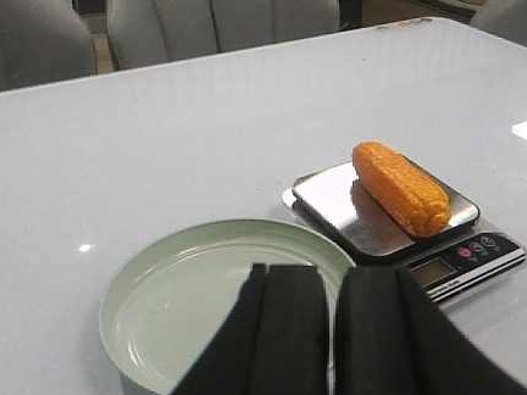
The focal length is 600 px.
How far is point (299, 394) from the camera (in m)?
0.08
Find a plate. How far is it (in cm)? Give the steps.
Pixel: (166, 304)
Opposite edges: (103, 345), (327, 239)
Apparent span = sqrt((327 - 103)**2 + (345 - 239)**2) = 248 px
Physical span ~ 19.4 cm
Depth = focal length * physical span / apparent span = 600 * 19.4 / 248 = 46.9 cm
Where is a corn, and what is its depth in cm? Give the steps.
Pixel: (410, 195)
Opposite edges: (382, 205), (418, 169)
Apparent span = sqrt((418 - 382)**2 + (205 - 169)**2) = 51 px
Physical span ~ 4.5 cm
Depth = focal length * physical span / apparent span = 600 * 4.5 / 51 = 52.9 cm
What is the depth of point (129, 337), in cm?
43.4
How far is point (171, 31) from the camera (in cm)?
119.8
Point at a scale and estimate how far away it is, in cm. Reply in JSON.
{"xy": [453, 262], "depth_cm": 50.7}
